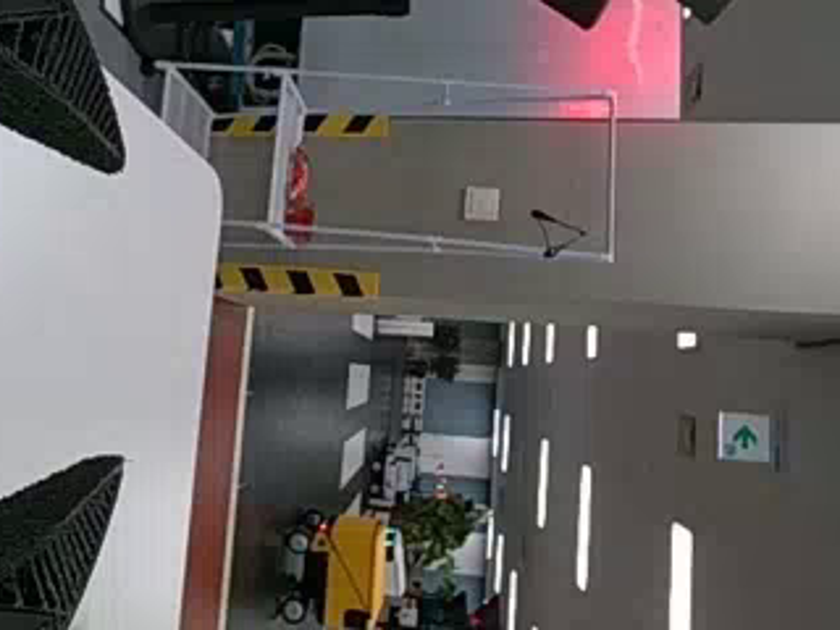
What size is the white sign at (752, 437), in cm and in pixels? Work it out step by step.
Actual size: about 22.7 cm
Edge pixels: (720, 436), (770, 439)
Size in pixels = sqrt((770 - 720)^2 + (439 - 436)^2) = 50 px
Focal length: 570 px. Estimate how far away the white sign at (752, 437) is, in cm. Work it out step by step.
Depth = focal length * actual size / size in pixels = 570 * 22.7 / 50 = 258.8 cm
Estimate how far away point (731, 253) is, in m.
1.958
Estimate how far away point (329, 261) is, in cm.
218.4
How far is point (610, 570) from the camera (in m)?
5.184
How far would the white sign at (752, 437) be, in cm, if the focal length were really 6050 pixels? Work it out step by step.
Depth = focal length * actual size / size in pixels = 6050 * 22.7 / 50 = 2746.7 cm
